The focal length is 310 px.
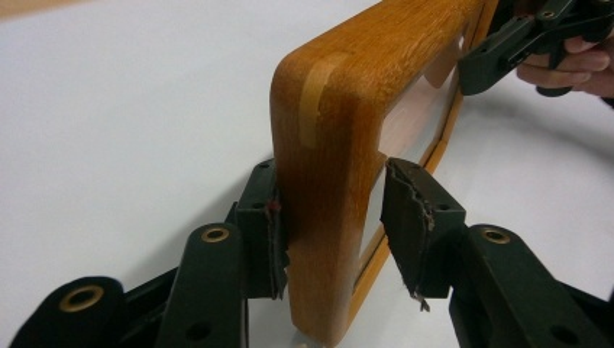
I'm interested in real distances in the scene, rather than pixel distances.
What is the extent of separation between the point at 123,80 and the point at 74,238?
0.404ft

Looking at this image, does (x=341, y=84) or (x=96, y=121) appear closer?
(x=341, y=84)

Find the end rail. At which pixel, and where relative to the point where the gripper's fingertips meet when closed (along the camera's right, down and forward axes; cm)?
(326,218), offset (-0.5, 0.4, -3.4)

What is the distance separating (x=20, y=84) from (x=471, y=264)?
264mm

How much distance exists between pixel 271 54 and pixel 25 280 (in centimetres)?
22.7

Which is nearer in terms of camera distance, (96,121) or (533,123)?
(96,121)

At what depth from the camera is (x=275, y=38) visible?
0.297m

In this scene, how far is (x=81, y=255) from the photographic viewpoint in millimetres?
139

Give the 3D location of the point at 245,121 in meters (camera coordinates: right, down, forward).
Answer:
(-0.041, -0.036, 0.216)

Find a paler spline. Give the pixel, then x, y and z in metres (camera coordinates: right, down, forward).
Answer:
(314, 102), at (0.002, -0.014, 0.064)

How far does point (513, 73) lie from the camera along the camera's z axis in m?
0.360

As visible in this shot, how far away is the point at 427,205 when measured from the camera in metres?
0.073

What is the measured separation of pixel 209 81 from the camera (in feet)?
0.772

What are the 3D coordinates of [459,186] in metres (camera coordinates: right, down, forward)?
(0.107, 0.009, 0.217)

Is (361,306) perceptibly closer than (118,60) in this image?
Yes

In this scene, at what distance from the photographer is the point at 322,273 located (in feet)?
0.294

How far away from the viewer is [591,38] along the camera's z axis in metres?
0.183

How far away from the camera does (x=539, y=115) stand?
12.01 inches

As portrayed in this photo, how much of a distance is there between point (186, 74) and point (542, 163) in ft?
0.957
